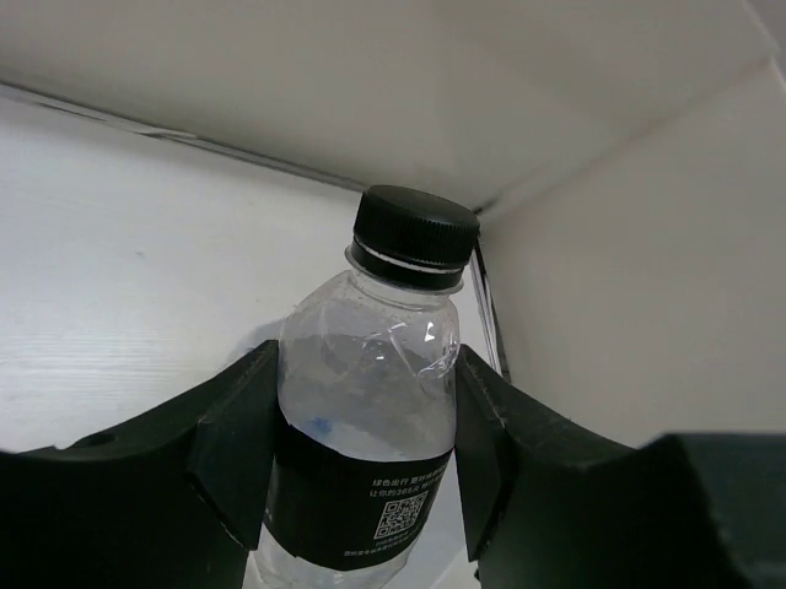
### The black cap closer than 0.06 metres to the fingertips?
yes

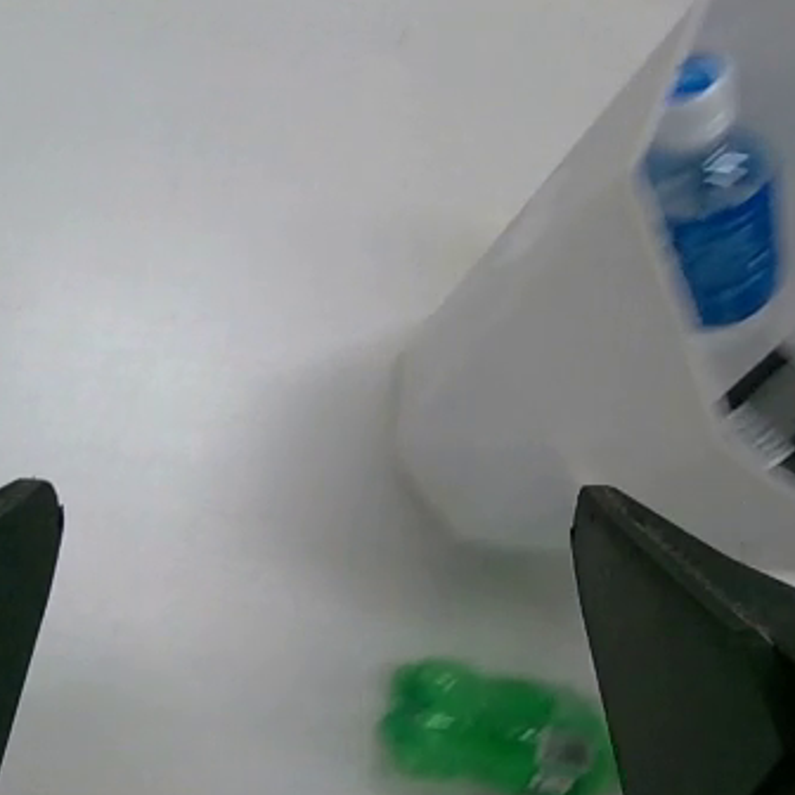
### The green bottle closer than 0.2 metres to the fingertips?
no

